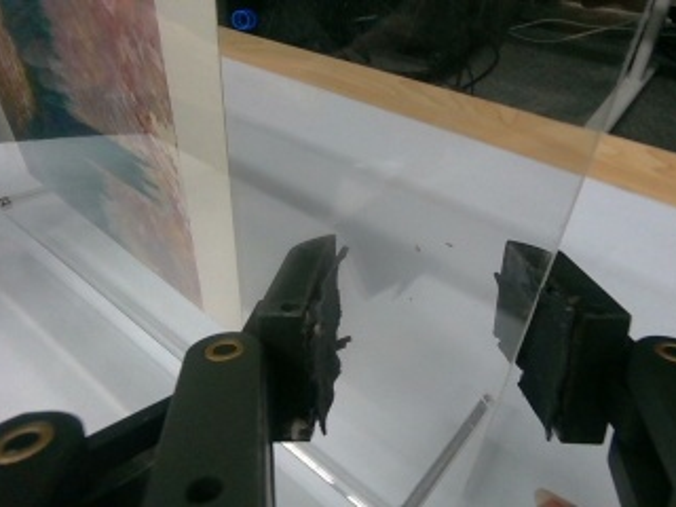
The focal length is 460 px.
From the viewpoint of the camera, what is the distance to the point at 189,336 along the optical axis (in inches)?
10.36

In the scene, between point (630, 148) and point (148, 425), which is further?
point (630, 148)

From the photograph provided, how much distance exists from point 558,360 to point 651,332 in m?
0.192

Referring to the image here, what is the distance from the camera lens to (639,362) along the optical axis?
64mm

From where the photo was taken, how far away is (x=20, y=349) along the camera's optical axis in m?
0.280

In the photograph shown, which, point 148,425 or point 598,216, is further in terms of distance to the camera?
point 598,216

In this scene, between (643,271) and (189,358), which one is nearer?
(189,358)

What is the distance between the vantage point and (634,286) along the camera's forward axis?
24.2cm

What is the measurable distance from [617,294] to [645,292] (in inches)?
0.59

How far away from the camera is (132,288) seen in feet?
0.973

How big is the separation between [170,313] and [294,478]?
0.126m

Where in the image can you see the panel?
(404, 191)

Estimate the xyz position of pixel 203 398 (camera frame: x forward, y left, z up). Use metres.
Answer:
(0.063, 0.018, -0.019)

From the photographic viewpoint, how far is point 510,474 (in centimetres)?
19.3

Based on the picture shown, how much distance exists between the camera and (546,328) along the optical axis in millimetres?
82

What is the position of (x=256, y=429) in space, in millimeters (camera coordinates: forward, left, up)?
(57, 10, -22)

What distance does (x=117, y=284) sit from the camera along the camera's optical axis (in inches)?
11.83

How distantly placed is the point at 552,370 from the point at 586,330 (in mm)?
12
